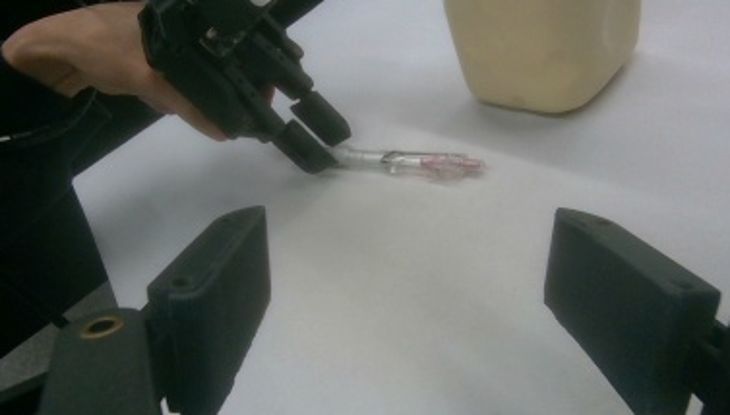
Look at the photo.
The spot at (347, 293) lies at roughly 21.6 cm from the camera.
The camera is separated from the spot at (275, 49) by 27.8 cm.
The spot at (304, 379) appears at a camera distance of 19.2 cm.
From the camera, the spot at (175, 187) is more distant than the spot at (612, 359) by 29.2 cm.
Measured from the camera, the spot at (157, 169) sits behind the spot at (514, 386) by 25.5 cm.
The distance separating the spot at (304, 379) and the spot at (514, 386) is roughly 9.1 cm.
